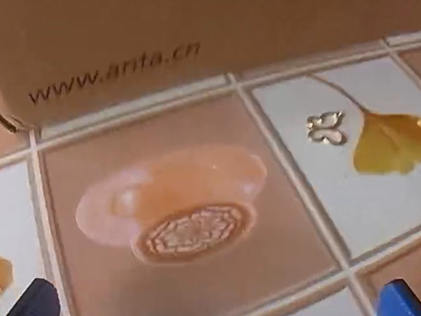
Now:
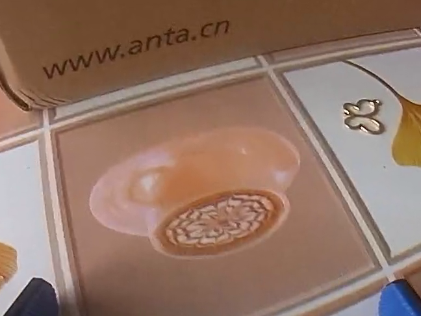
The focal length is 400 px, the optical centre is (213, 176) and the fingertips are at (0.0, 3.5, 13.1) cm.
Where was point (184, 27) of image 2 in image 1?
[158, 51]
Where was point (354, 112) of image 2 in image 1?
[318, 125]
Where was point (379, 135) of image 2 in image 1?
[341, 146]
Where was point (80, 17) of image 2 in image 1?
[61, 46]
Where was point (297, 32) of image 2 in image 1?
[263, 50]
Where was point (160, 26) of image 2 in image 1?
[135, 52]
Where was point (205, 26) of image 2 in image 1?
[177, 50]
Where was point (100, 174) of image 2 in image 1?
[84, 191]
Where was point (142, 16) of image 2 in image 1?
[118, 43]
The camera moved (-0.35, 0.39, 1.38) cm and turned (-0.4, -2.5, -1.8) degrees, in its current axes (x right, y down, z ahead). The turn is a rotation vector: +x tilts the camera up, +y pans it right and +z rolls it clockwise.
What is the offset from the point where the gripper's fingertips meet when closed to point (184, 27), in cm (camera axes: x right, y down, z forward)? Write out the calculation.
Same point in image 1: (158, 51)
Lens distortion: too large to triangulate
Depth ≈ 14.5 cm
Right of the camera ≈ -1.1 cm
Down from the camera ≈ -5.7 cm
Offset = (right, down, depth) − fingertips = (-1.1, -5.7, 14.5) − (0.0, 3.5, 13.1) = (-1.1, -9.2, 1.4) cm
Is that point where the fingertips would close? no
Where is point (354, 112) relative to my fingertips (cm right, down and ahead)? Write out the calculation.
Same point in image 1: (318, 125)
Lens distortion: too large to triangulate
Depth ≈ 15.4 cm
Right of the camera ≈ 5.7 cm
Down from the camera ≈ -2.6 cm
Offset = (right, down, depth) − fingertips = (5.7, -2.6, 15.4) − (0.0, 3.5, 13.1) = (5.7, -6.1, 2.3) cm
Is that point where the fingertips would close? no
